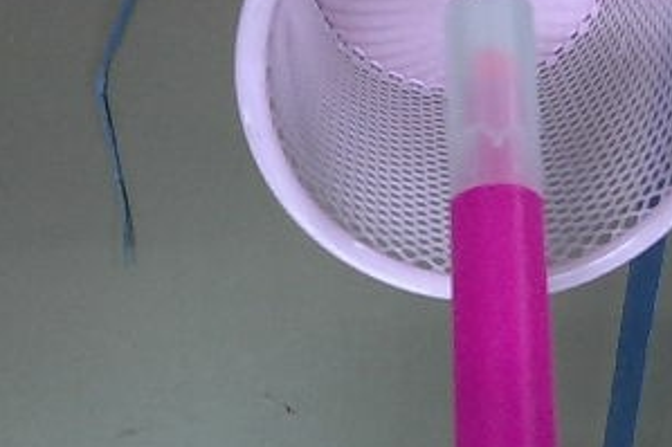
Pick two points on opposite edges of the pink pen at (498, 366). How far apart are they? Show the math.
Real size ≈ 1.5 cm
Edges: (456, 369), (554, 363)
Size in the image = sqrt((554 - 456)^2 + (369 - 363)^2) = 98 px
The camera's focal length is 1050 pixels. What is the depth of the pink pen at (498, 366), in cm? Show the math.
Depth = focal length * real size / size in the image = 1050 * 1.5 / 98 = 16.1 cm
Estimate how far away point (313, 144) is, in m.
0.21
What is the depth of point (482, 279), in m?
0.16
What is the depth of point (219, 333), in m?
0.32
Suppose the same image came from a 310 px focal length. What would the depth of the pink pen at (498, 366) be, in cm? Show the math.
Depth = focal length * real size / size in the image = 310 * 1.5 / 98 = 4.7 cm
